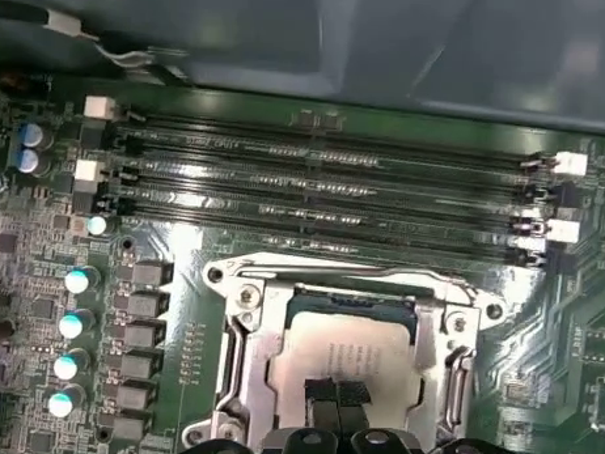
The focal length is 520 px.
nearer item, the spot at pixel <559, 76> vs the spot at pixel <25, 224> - the spot at pixel <559, 76>
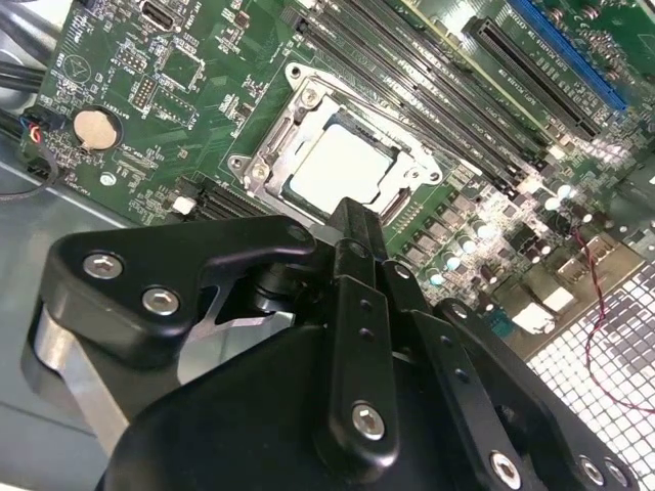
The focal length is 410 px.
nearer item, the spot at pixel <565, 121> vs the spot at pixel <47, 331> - the spot at pixel <47, 331>
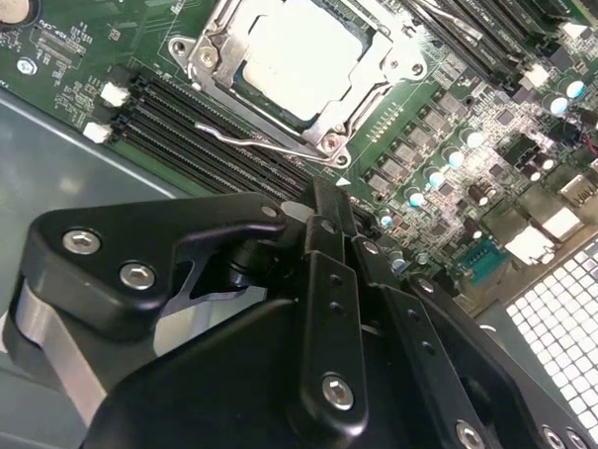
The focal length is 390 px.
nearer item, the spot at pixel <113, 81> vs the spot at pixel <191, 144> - the spot at pixel <113, 81>
